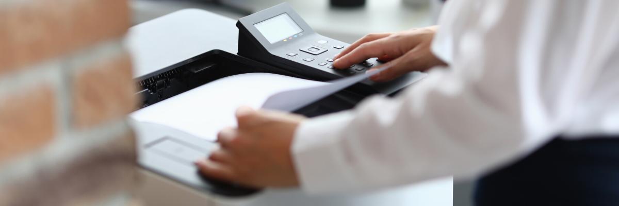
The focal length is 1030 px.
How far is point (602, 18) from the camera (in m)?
0.93
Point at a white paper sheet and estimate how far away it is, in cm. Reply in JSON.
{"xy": [233, 95], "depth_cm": 125.9}
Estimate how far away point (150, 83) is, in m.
1.31
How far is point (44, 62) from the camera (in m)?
0.83
